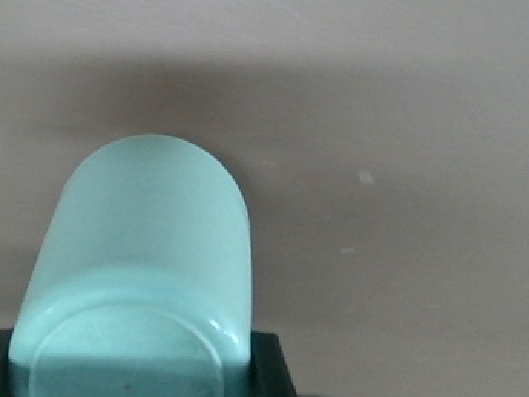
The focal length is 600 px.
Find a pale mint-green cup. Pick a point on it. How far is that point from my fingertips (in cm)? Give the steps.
Where the fingertips would meet: at (138, 362), depth ≈ 16.4 cm
Pale mint-green cup: at (134, 328), depth ≈ 12.8 cm
Ahead = object depth − fingertip depth = 12.8 − 16.4 = -3.6 cm
Right of the fingertips ≈ 0.1 cm
Down from the fingertips ≈ -2.0 cm
Total distance = √(ahead² + right² + down²) = √((-3.6)² + 0.1² + (-2.0)²) = 4.1 cm
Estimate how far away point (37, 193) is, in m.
0.241
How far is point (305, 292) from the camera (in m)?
0.248
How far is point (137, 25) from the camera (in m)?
0.225
